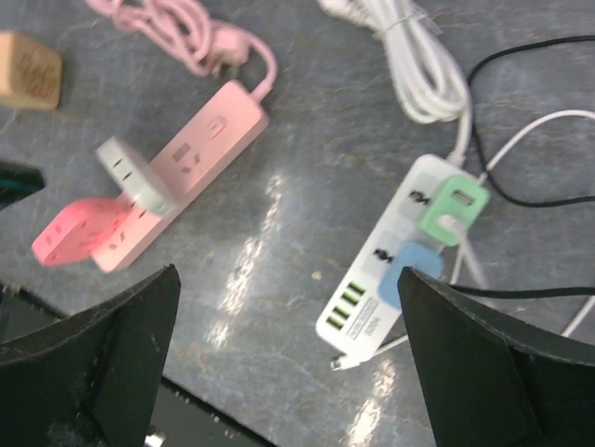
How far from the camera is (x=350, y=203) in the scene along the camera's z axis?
1.061ft

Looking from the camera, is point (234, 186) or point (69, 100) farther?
point (69, 100)

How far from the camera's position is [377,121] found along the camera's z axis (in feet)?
1.046

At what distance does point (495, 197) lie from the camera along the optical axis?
298mm

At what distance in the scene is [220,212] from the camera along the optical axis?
350mm

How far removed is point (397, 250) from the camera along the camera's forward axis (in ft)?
0.944

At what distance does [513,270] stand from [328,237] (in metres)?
0.143

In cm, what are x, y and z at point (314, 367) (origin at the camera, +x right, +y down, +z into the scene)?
(1.4, 12.1, 33.0)

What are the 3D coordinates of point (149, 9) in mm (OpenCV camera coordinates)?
(-119, -172, 312)

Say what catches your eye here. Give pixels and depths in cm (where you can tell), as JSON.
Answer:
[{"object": "green plug", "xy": [454, 208], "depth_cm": 23.3}, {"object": "blue plug", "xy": [416, 254], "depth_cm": 25.6}, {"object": "white power strip", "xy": [371, 299], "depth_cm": 28.9}, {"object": "bundled white cord", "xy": [416, 53]}]

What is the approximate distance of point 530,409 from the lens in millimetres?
69

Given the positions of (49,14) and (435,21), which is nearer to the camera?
(435,21)

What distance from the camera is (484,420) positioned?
0.085 meters

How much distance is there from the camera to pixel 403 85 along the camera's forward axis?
0.287 m

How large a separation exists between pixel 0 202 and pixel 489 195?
0.316 meters

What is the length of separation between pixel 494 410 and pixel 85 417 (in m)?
0.086

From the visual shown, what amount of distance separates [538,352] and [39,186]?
237mm
